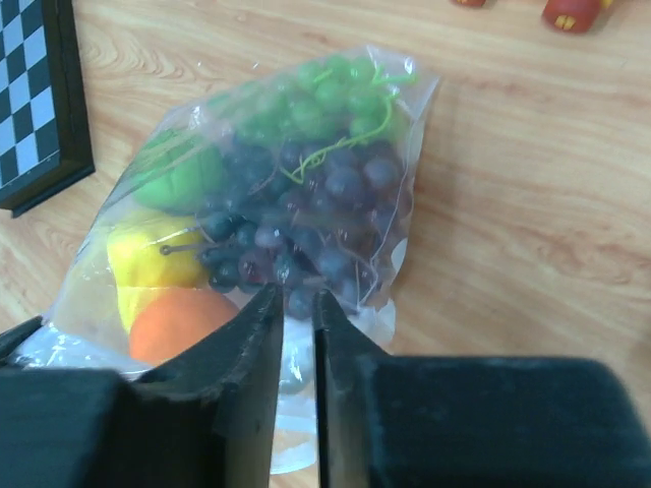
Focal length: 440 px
### What distance is the surface at (577, 208) from the camera at?
[1] 3in
[2] 10in
[3] 6in
[4] 17in
[2]

### Distance, the bag near (294, 193) to the surface at (641, 328)?
[1] 8in
[2] 13in
[1]

### From where this photo was taken, how far away is the surface at (186, 93)?
[1] 15in
[2] 32in
[3] 8in
[4] 64in
[1]

### The bag near (294, 193) is how far from the camera?
[1] 20in
[2] 10in
[2]

### Order the surface at (261, 156) and the surface at (54, 363) by distance to the camera: which is closest?
[1] the surface at (261, 156)
[2] the surface at (54, 363)
[2]

